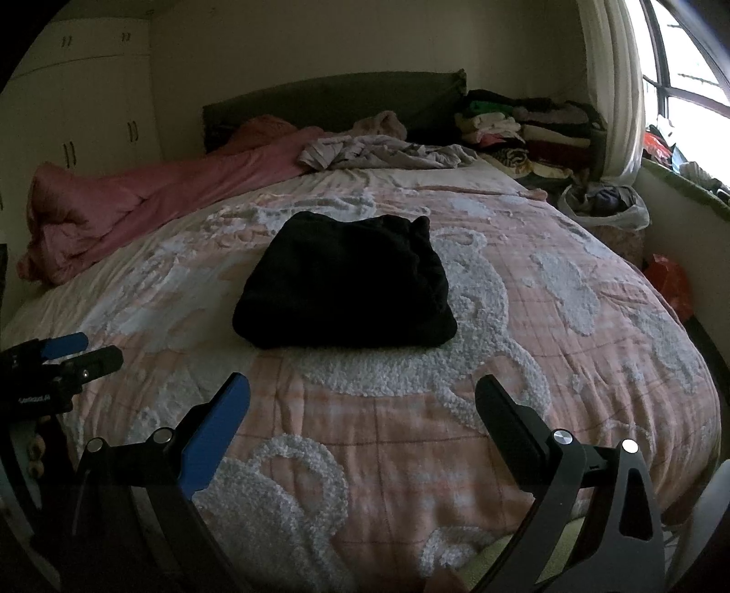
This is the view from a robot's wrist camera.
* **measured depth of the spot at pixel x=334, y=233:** 31 centimeters
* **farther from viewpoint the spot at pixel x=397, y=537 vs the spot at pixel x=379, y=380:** the spot at pixel x=379, y=380
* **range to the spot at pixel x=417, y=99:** 163 centimeters
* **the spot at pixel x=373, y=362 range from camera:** 23 centimeters
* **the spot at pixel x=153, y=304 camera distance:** 33 centimeters
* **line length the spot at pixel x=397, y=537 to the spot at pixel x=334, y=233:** 30 centimeters
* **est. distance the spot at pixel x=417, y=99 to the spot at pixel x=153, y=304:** 208 centimeters
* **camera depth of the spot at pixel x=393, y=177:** 84 centimeters
